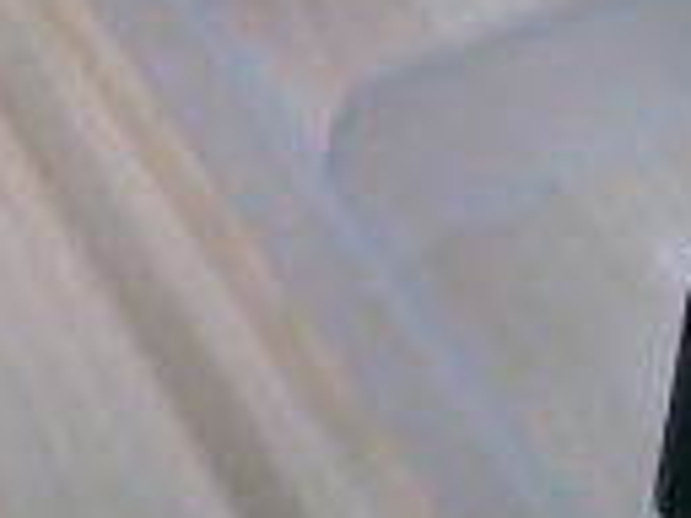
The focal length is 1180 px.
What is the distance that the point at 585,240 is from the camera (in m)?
0.238

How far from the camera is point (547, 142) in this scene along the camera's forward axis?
0.735 ft

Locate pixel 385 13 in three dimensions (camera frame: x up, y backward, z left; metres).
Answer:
(0.054, -0.263, -0.008)

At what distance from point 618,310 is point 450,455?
0.181 feet

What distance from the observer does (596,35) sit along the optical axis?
20.3cm

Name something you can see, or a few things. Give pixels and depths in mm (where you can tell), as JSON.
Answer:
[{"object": "divider", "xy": [639, 35], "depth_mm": 213}, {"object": "container", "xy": [402, 375]}]

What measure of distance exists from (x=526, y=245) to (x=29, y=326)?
96 millimetres

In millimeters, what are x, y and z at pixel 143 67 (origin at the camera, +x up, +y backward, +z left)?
(39, -234, 41)

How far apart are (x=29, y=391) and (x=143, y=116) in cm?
6.5

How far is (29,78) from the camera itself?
0.237m

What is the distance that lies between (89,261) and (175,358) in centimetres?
2.6

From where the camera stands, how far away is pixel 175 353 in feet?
0.687

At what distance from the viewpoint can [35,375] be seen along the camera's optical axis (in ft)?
0.664

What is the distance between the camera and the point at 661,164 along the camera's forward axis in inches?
9.87

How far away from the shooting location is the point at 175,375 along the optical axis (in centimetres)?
20.7
